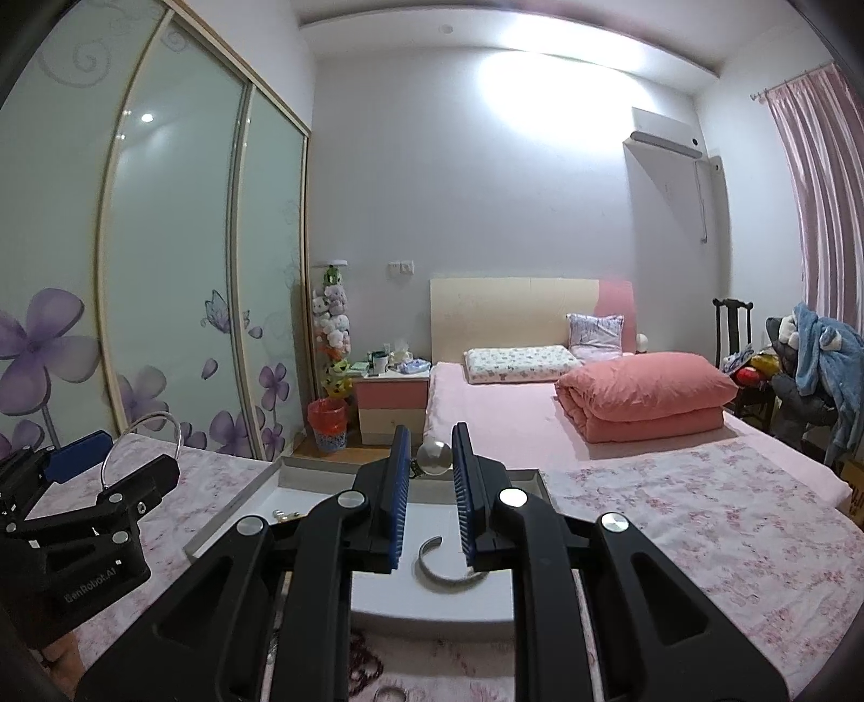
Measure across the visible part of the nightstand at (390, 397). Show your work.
Physical size ≈ 46.7 cm
Endpoints: (390, 443), (391, 370)
Size in the image = sqrt((391 - 390)^2 + (443 - 370)^2) = 73 px
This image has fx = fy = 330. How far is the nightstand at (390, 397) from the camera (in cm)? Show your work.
Distance = focal length * physical size / size in the image = 330 * 46.7 / 73 = 211.1 cm
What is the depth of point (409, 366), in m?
2.07
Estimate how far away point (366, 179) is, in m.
2.13
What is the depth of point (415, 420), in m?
2.01
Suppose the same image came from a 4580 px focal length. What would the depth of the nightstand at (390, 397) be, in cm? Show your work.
Distance = focal length * physical size / size in the image = 4580 * 46.7 / 73 = 2929.9 cm
